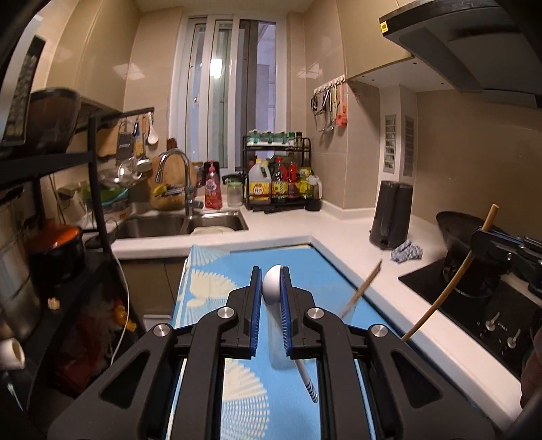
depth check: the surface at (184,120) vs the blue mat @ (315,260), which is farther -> The surface at (184,120)
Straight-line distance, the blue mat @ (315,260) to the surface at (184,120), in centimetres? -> 116.5 cm
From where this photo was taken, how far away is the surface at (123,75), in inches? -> 30.7 in
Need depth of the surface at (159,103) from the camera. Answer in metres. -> 0.985 m
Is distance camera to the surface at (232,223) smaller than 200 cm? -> Yes
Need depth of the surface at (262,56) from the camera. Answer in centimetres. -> 111.8 cm
